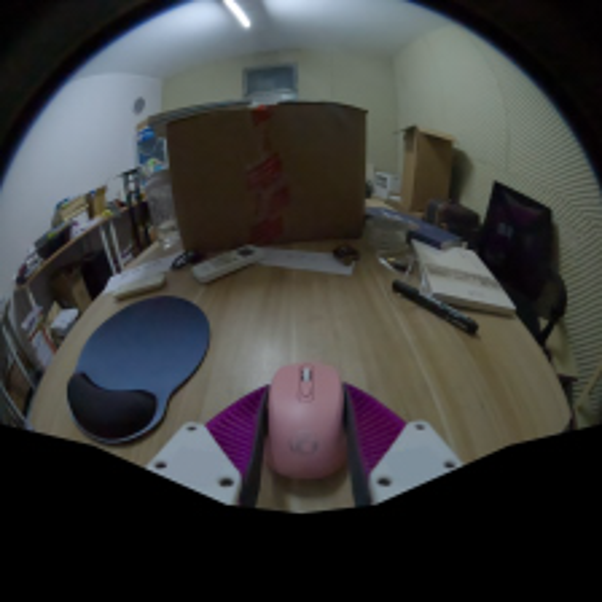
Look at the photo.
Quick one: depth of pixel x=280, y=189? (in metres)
0.44
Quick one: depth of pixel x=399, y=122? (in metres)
2.62
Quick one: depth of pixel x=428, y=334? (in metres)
0.26
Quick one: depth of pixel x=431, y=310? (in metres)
0.29
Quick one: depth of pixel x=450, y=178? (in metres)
1.75
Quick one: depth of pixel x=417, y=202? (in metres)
1.82
